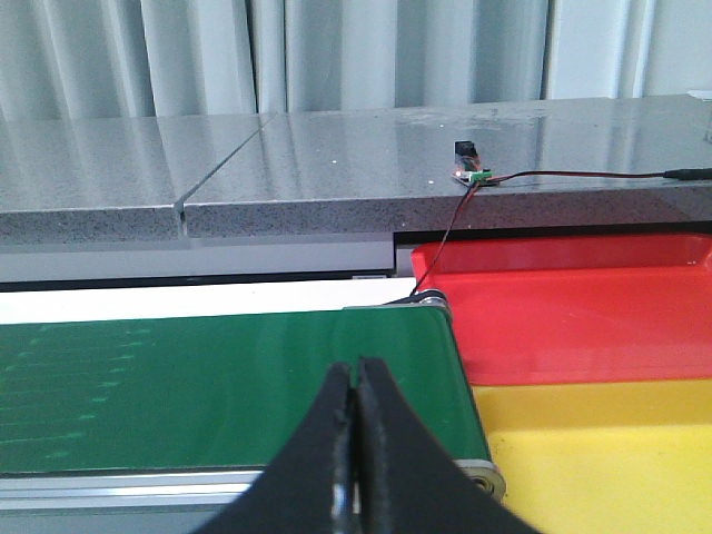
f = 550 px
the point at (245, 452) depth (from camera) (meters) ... 0.28
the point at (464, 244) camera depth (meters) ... 0.59
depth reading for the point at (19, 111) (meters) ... 1.23
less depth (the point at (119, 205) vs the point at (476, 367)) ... point at (476, 367)
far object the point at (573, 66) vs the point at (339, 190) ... point at (573, 66)
